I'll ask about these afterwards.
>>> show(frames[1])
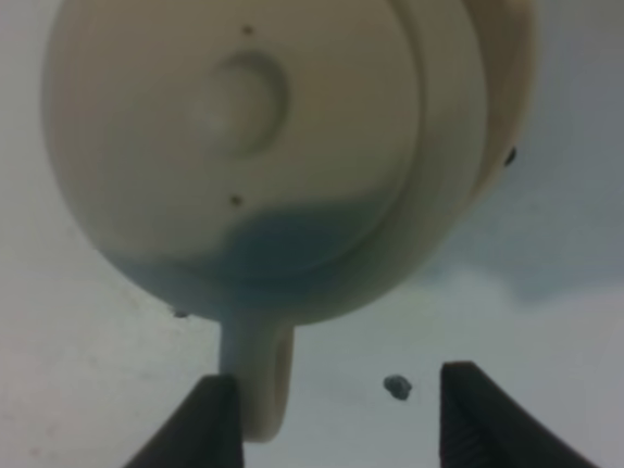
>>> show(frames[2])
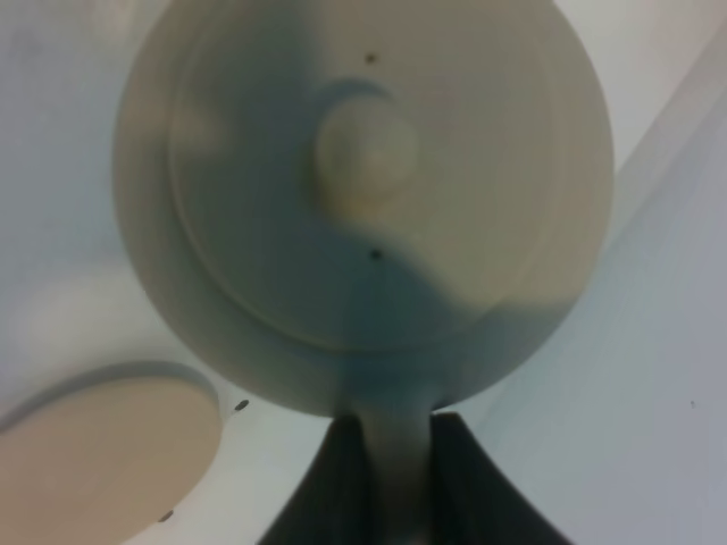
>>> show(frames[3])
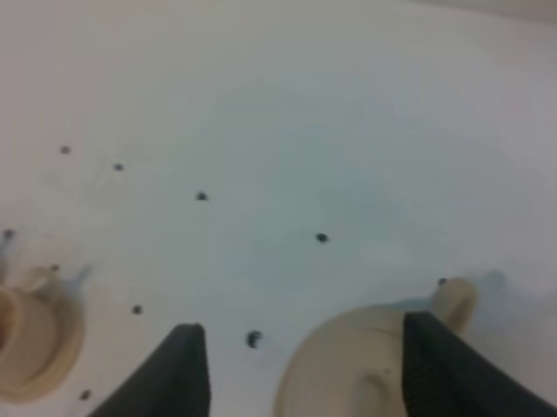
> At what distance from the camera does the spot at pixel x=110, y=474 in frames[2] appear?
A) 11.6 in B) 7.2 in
A)
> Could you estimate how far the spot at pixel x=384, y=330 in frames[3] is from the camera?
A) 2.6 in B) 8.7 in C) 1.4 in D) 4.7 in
B)
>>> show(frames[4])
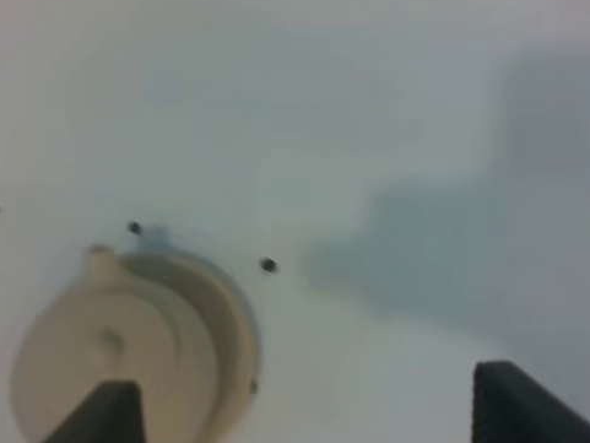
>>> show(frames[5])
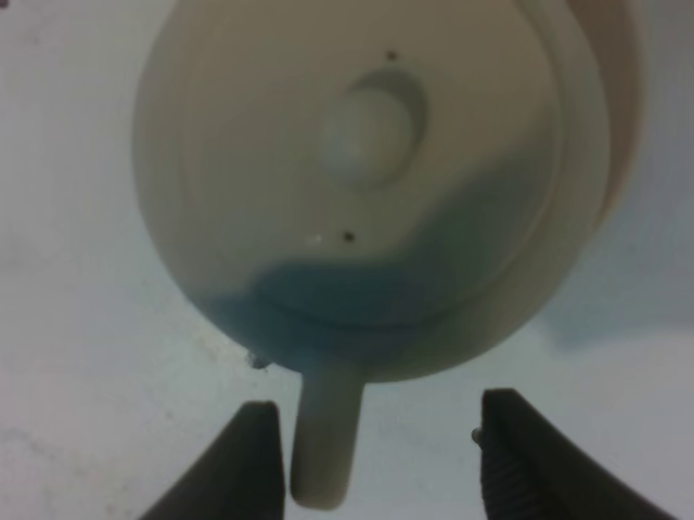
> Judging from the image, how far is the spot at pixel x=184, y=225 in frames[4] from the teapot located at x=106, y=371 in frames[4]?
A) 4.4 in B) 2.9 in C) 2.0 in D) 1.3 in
A)
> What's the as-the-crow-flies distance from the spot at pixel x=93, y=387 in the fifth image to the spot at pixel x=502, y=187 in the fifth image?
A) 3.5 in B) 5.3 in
B)
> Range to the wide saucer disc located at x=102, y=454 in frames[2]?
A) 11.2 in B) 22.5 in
A)
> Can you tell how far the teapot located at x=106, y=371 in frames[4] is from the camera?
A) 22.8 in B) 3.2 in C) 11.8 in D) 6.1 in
C)
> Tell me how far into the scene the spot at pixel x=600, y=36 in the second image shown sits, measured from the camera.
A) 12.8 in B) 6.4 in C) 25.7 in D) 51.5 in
A)
